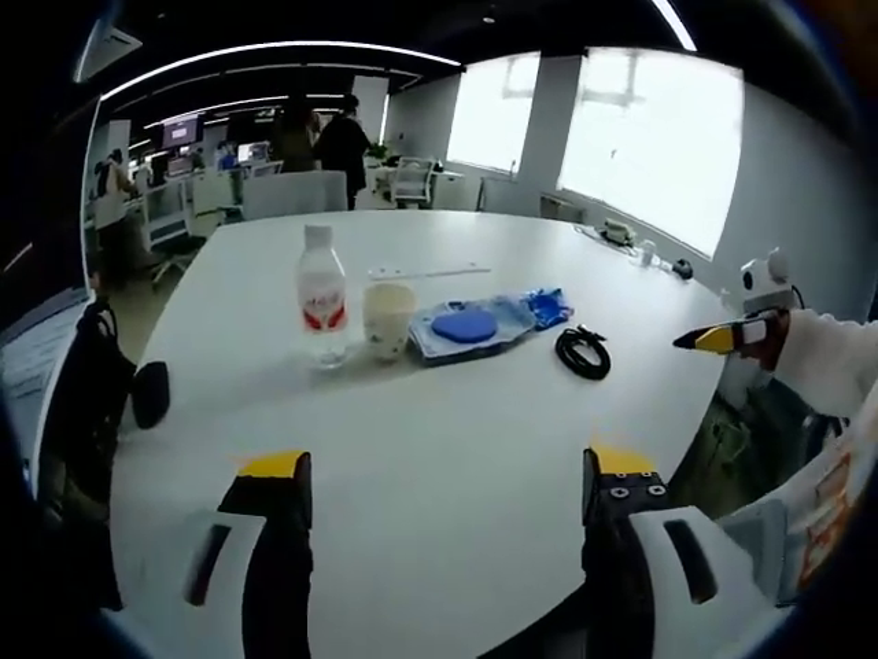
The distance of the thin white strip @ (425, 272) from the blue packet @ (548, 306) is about 269 mm.
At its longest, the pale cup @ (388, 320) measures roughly 104 mm.
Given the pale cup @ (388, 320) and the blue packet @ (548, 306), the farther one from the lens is the blue packet.
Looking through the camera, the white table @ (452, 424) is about 303 mm away.
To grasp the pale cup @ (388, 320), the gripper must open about 55 mm.
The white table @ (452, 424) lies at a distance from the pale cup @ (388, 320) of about 138 mm.
